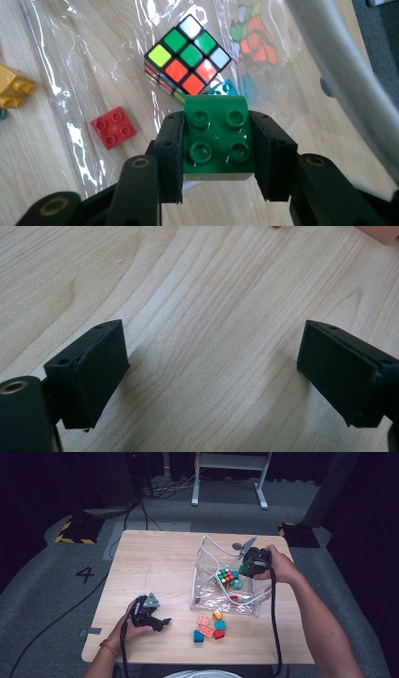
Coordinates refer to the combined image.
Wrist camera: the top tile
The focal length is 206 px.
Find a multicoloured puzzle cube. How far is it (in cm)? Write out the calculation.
Location: (188, 53)
Opposite edges: (163, 39), (208, 84)
Apparent size = √((208 − 163)² + (84 − 39)²) = 64 px
Actual size ≈ 5.3 cm
Distance = focal length × actual size / apparent size = 206 × 5.3 / 64 = 17.1 cm
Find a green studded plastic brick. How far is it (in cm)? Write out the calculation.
Location: (217, 139)
Opposite edges: (219, 95), (219, 172)
Apparent size = 172 − 95 = 77 px
Actual size ≈ 3.7 cm
Distance = focal length × actual size / apparent size = 206 × 3.7 / 77 = 9.9 cm
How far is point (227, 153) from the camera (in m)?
0.089
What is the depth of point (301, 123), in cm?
28.2
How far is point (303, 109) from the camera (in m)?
0.284
